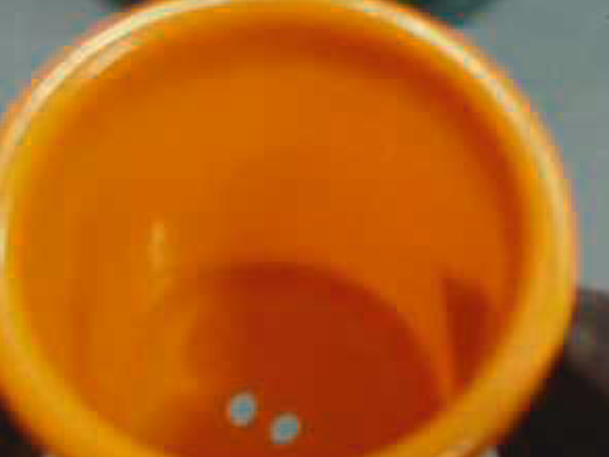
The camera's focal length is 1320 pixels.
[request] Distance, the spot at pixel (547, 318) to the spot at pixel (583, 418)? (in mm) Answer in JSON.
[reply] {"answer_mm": 10}
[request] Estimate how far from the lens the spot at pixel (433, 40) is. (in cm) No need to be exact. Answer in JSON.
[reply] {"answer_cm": 13}
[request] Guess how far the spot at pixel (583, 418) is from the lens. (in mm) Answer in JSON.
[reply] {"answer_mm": 109}
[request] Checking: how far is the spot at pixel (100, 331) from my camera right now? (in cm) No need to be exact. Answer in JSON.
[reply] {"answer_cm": 15}
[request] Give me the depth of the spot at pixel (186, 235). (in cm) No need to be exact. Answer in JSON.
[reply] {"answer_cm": 15}
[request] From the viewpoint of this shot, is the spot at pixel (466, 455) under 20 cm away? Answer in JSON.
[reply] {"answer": true}
